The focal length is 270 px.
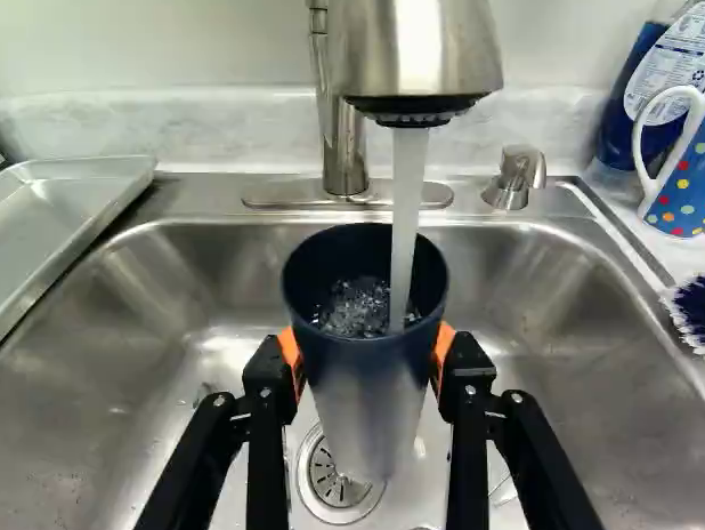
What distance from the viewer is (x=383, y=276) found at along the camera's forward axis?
0.147 m

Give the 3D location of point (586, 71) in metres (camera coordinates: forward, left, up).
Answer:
(0.321, -0.288, 0.238)

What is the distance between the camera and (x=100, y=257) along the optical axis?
0.973ft

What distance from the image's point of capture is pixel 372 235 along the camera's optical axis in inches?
5.38

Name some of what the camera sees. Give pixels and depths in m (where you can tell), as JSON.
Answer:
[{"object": "sink", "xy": [594, 318], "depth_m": 0.262}, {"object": "dark cup", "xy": [367, 382]}]

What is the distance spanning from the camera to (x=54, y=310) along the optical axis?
25.2 centimetres

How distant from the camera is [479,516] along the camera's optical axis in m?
0.076

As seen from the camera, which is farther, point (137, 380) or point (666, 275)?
point (137, 380)

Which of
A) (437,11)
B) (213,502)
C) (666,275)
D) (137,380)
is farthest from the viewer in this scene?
(137,380)

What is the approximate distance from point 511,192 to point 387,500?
384mm

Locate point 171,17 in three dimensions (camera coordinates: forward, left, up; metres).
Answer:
(0.315, 0.203, 0.278)

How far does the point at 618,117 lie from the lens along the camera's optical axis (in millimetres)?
298

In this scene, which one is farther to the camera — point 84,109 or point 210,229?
point 84,109

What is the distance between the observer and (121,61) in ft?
1.144

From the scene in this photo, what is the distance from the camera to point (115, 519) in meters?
0.281

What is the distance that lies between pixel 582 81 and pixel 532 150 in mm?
170

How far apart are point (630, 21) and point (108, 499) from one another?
0.776 metres

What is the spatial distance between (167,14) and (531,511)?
1.669 ft
